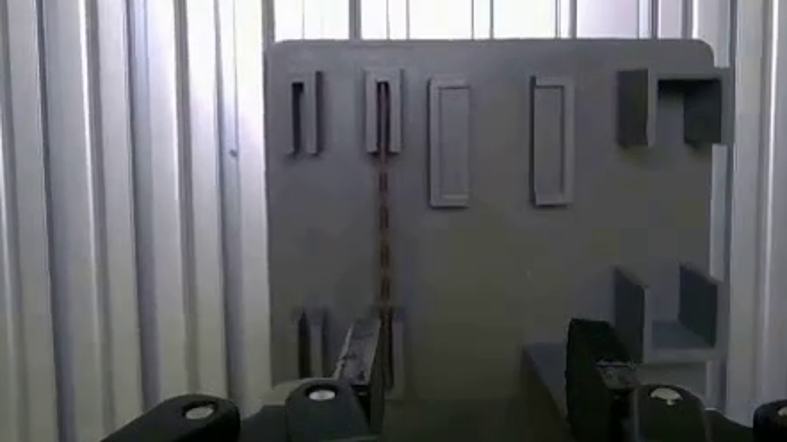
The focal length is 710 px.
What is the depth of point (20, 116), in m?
0.320
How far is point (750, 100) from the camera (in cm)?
33.8
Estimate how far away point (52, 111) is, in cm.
32.2
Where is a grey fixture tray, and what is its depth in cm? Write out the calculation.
Position in the image: (552, 161)
Opposite edges: (270, 242), (708, 238)
Span in the image = sqrt((708 - 270)^2 + (242 - 238)^2) = 438 px
Physical span ≈ 20.7 cm
Distance from the camera = focal length * physical span / span in the image = 710 * 20.7 / 438 = 33.6 cm
